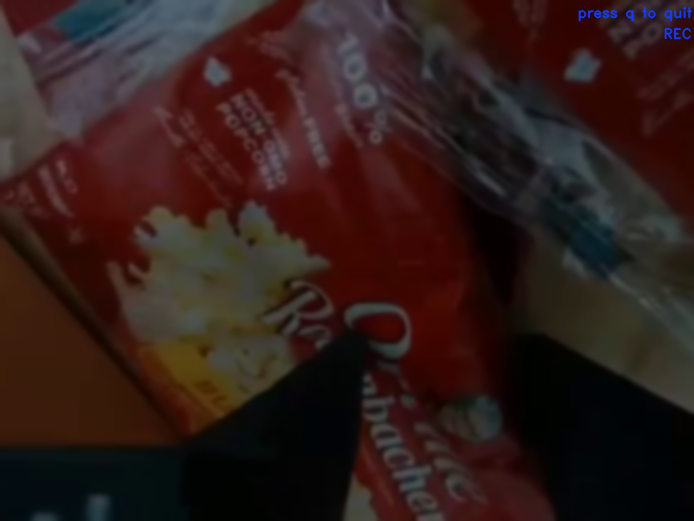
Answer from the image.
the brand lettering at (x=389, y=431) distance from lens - 11 cm
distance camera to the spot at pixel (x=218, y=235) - 11 cm
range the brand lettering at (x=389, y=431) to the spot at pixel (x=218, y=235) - 6 cm
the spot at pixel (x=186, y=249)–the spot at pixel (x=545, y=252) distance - 7 cm
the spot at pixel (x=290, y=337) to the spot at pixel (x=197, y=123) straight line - 5 cm
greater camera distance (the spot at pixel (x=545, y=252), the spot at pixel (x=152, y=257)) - The spot at pixel (x=152, y=257)
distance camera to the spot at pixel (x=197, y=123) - 10 cm
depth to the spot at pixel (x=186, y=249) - 11 cm
